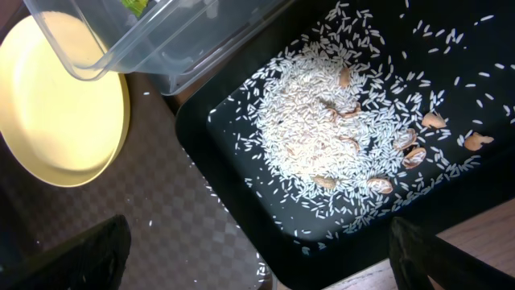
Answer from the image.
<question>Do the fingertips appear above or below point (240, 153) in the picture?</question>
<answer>In the picture, the fingertips are below point (240, 153).</answer>
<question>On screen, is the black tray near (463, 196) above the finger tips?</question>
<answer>Yes.</answer>
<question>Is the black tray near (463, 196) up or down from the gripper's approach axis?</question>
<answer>Move the gripper down.</answer>
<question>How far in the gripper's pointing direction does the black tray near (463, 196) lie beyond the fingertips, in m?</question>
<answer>About 0.083 meters, forward only.</answer>
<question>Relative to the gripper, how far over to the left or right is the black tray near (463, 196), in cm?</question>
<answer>Around 15.0 centimeters to the right.</answer>
